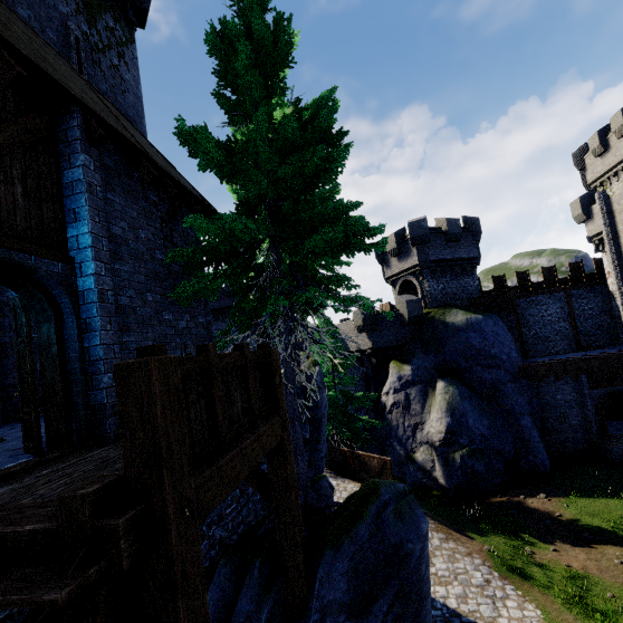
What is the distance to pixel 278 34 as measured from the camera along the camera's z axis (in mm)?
9113

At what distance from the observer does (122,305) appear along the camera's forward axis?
726 centimetres

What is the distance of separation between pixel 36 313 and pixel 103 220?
78.5 inches

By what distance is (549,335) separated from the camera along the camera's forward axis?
29.0 m

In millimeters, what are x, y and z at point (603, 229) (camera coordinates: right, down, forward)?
(21187, -5923, 26282)

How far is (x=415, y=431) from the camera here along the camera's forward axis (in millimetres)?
22108

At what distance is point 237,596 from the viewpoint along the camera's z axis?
5623 mm

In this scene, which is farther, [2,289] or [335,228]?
[2,289]

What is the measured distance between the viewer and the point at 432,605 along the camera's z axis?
11.4m

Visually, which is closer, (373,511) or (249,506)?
(373,511)

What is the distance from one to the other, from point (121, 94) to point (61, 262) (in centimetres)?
1137

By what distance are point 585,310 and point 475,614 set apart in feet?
86.0

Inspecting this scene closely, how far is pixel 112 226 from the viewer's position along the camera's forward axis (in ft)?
24.3

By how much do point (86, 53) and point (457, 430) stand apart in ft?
77.8

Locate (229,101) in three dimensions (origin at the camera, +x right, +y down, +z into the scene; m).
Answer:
(-2.20, -5.62, 9.74)

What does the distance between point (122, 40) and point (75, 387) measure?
15.5 m

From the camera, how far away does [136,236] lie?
8.16m

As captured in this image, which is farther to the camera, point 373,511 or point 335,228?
point 335,228

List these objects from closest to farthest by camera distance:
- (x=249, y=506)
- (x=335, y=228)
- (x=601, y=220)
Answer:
1. (x=335, y=228)
2. (x=249, y=506)
3. (x=601, y=220)

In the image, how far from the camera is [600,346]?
999 inches

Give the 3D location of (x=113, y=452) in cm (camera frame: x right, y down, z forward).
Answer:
(-273, 195, 484)

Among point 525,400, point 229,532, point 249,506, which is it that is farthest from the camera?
point 525,400

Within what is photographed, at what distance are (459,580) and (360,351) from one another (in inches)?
700
